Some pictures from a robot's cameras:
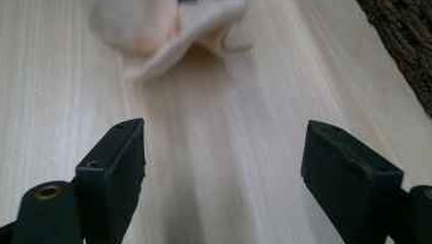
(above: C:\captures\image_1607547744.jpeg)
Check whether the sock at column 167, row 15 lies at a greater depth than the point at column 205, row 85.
nope
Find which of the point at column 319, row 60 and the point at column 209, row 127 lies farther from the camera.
the point at column 319, row 60
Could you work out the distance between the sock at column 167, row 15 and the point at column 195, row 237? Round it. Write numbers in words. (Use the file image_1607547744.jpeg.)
eleven centimetres
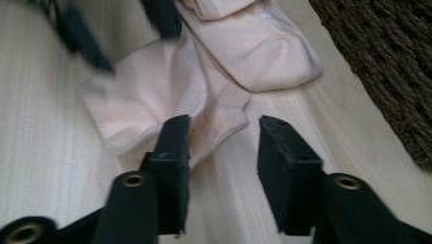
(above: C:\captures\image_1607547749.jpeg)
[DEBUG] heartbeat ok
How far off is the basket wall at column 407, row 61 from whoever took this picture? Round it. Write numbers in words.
seventeen centimetres
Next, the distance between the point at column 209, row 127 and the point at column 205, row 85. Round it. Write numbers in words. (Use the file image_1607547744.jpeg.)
three centimetres
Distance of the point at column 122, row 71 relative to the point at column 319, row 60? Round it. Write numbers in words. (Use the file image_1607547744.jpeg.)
thirteen centimetres
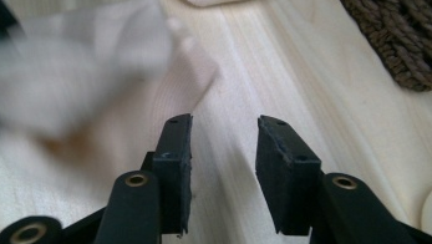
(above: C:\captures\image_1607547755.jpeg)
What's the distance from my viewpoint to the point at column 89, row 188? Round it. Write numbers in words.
ten centimetres
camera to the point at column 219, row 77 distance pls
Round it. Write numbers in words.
thirteen centimetres
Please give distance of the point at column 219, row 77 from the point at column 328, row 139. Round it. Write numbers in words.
six centimetres
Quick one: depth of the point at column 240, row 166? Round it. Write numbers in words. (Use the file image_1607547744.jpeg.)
fourteen centimetres
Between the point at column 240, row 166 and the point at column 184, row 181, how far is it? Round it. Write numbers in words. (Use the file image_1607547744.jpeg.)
three centimetres
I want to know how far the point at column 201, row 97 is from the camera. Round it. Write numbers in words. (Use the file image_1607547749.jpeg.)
twelve centimetres
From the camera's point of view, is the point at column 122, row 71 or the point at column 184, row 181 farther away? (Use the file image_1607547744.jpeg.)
the point at column 122, row 71
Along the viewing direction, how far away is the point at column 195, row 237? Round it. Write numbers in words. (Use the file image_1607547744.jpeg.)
thirteen centimetres
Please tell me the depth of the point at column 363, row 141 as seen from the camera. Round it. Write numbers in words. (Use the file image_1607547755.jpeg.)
thirteen centimetres
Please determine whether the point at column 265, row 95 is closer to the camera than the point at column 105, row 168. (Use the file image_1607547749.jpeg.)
nope
